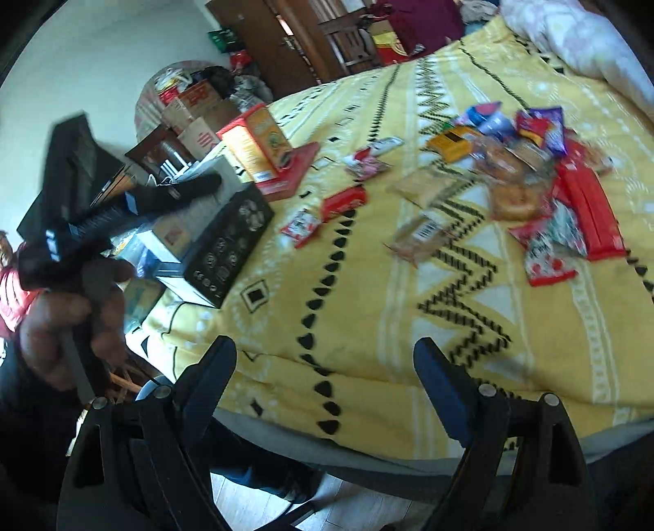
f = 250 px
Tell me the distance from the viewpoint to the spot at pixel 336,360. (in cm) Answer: 18.6 cm
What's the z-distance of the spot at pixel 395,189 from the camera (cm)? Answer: 30.1 cm
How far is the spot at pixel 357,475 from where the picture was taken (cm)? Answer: 14.9 cm
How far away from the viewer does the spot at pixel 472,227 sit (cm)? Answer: 21.3 cm
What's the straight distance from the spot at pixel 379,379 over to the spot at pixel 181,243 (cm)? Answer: 26.8 cm
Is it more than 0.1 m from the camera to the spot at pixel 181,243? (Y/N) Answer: Y
